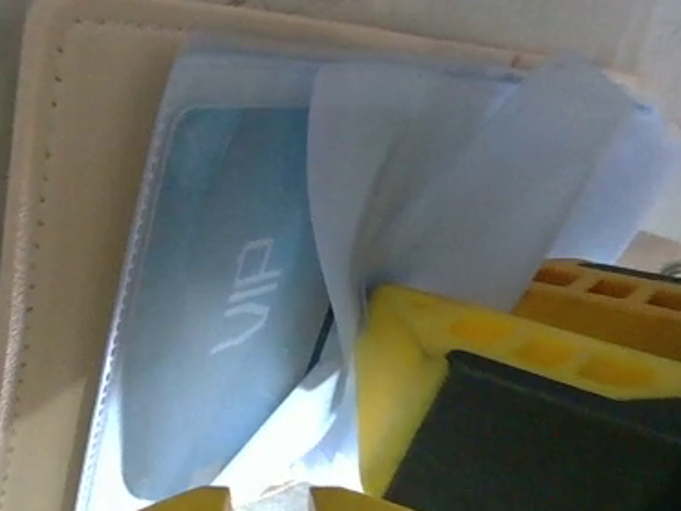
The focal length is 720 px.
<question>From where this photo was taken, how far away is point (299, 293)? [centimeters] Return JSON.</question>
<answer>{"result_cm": 13.3}</answer>
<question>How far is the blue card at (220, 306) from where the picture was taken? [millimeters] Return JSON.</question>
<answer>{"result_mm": 120}</answer>
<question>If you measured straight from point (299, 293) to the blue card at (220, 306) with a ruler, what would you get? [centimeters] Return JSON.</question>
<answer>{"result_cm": 1.8}</answer>
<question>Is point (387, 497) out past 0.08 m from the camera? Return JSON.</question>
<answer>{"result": true}</answer>
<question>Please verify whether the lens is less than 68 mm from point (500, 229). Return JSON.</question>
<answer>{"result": false}</answer>
